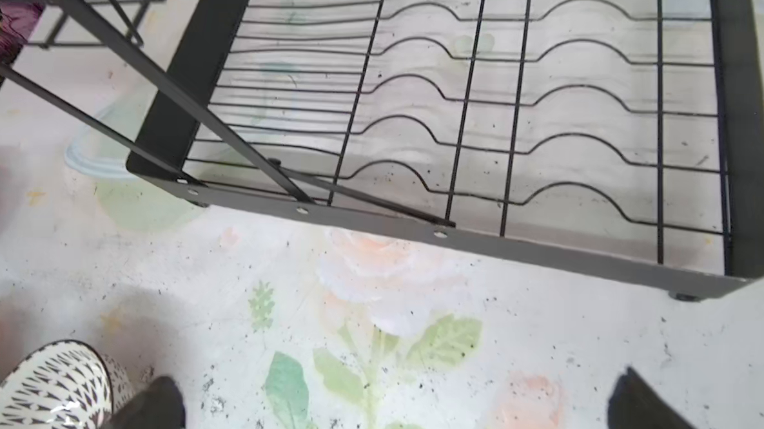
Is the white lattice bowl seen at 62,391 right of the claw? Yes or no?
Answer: No.
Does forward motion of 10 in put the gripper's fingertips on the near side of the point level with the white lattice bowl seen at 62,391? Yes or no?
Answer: No.
